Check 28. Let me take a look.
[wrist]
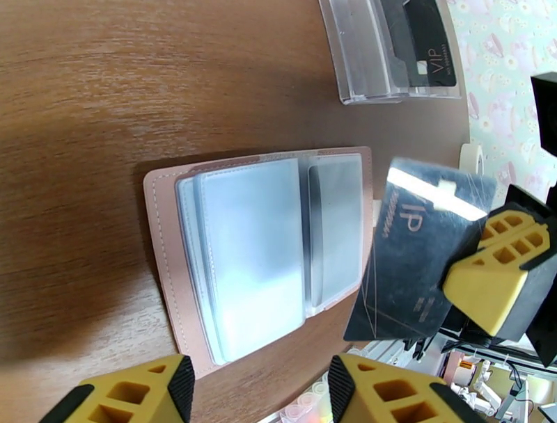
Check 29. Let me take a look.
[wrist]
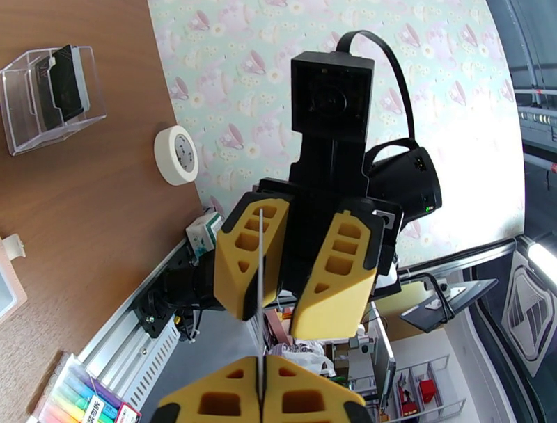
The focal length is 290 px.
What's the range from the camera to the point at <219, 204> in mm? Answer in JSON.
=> {"value_mm": 725}
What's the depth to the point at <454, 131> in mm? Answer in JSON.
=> {"value_mm": 578}
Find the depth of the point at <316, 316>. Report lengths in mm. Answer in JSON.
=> {"value_mm": 99}
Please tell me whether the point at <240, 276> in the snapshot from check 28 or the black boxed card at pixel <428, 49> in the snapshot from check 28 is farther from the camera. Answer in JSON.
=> {"value": "black boxed card at pixel <428, 49> in the snapshot from check 28"}
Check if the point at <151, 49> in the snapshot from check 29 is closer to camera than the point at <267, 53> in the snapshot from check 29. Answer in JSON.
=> {"value": true}
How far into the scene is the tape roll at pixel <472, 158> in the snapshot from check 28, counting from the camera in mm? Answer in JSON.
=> {"value_mm": 396}
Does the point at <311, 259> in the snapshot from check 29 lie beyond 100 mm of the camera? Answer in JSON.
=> {"value": true}
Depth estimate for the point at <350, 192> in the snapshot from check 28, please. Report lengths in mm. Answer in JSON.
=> {"value_mm": 183}
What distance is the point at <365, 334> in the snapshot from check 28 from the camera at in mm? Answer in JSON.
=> {"value_mm": 123}
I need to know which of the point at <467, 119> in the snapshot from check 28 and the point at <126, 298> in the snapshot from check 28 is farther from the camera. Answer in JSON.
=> {"value": "point at <467, 119> in the snapshot from check 28"}
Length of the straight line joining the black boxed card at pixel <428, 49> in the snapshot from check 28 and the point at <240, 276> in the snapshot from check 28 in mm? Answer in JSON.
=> {"value_mm": 202}
